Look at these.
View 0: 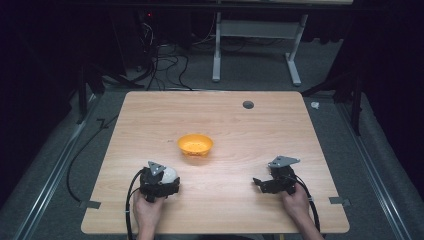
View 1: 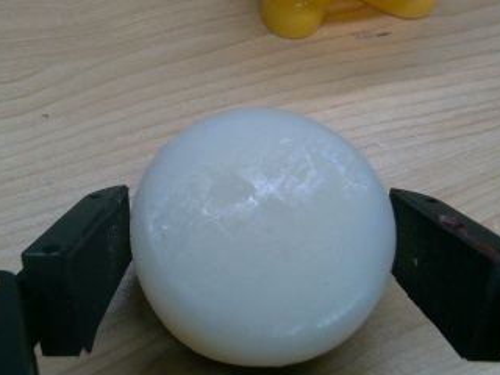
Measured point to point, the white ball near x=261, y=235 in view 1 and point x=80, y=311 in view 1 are 4 cm apart.
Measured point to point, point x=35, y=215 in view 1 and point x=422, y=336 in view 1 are 13 cm apart.
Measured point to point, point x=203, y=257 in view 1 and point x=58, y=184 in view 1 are 7 cm apart.
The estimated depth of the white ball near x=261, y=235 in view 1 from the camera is 8 cm.
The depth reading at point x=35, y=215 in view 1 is 11 cm.
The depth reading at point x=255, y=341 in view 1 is 7 cm.
